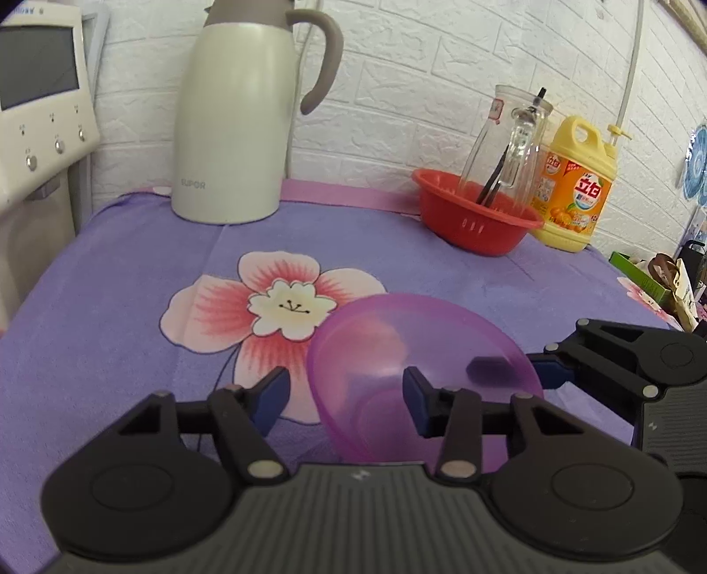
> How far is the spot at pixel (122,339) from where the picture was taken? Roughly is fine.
16 cm
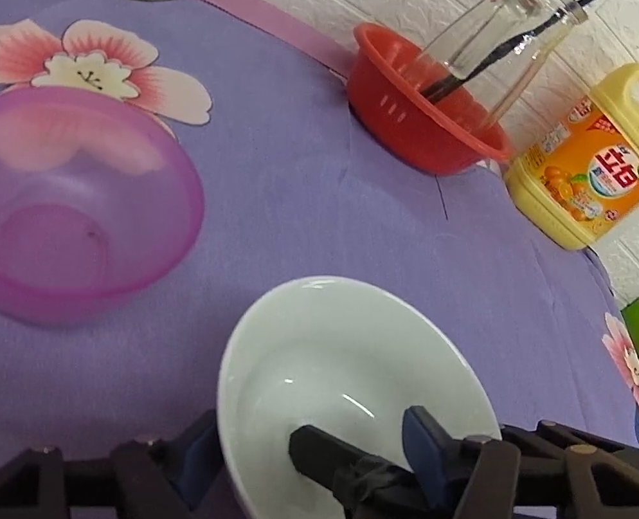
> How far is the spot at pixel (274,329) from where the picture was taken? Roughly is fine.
16 cm
